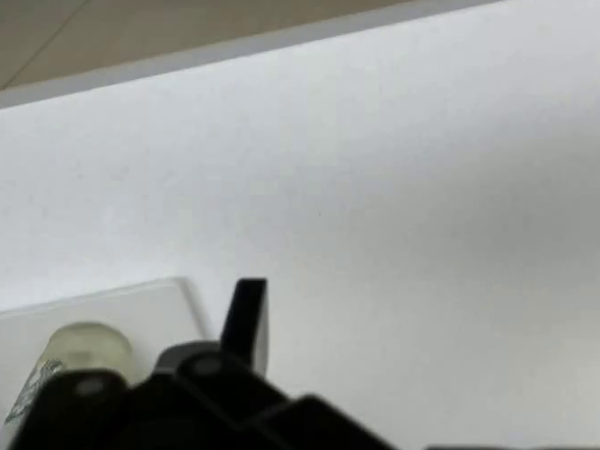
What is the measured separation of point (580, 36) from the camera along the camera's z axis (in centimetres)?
41.0

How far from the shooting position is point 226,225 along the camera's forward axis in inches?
18.81

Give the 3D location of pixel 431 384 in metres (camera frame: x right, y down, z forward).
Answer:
(0.118, 0.143, 0.583)

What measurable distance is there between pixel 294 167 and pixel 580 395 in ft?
1.154

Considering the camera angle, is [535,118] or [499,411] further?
[499,411]

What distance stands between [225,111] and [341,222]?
0.379 feet

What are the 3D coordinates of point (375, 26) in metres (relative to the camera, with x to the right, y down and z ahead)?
(0.047, -0.124, 0.411)

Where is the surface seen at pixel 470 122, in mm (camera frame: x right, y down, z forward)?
(114, -69, 439)

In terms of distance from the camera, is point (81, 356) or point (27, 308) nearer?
point (81, 356)

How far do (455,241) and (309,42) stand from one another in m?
0.185

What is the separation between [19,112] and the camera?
433mm

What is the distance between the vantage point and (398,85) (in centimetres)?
42.4

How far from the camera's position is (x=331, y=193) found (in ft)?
1.524

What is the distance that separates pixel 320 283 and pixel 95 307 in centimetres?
17.2

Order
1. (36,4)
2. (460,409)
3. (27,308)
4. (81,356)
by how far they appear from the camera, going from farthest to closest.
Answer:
1. (36,4)
2. (460,409)
3. (27,308)
4. (81,356)

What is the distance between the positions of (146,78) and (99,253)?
0.141m

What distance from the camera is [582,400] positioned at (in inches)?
23.37

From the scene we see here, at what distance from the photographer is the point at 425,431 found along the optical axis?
617mm

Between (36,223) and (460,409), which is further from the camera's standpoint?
(460,409)

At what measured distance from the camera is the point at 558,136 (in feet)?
1.461

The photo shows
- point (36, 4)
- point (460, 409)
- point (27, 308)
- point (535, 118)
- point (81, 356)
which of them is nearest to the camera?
point (535, 118)

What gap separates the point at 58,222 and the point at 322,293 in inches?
7.87

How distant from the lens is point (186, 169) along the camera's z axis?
0.454 meters
